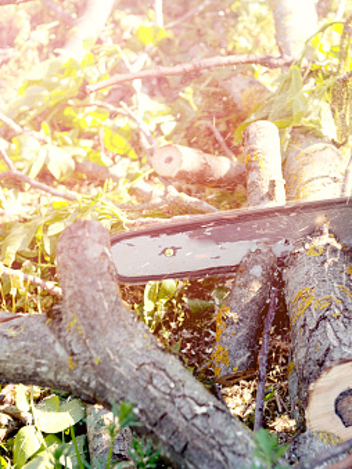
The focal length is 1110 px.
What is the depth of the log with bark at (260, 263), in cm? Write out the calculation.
Edges: (272, 123), (234, 374)
Physical size ≈ 28.6 cm
Size in the image = √((272 − 234)² + (374 − 123)²) = 254 px
Depth = focal length × physical size ÷ size in the image = 1110 × 28.6 ÷ 254 = 125.0 cm
